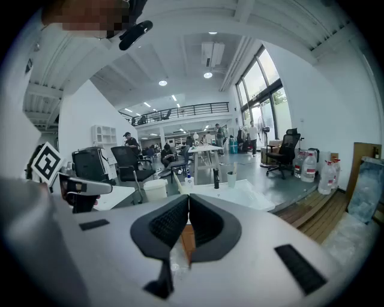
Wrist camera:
Say the depth of pixel (185, 116). Use a full sentence. Relative to the camera, pixel (185, 116) sits at a depth of 5.87 m.
Which is closer to the camera if you compare pixel (236, 128) and the black tap at (215, 178)? Use a full sentence. When pixel (236, 128) and the black tap at (215, 178) are compared by distance to the camera, the closer is the black tap at (215, 178).
Measure the straight-line distance from pixel (214, 181) to the small pale cup at (232, 177). Use a full sentence. The distance from pixel (214, 181) to the small pale cup at (232, 177) is 0.15 m.
Any idea how far the black tap at (215, 178) is from pixel (176, 89)? Use a full sentence. The vector from the black tap at (215, 178) to pixel (176, 89) has a length of 6.77 m.
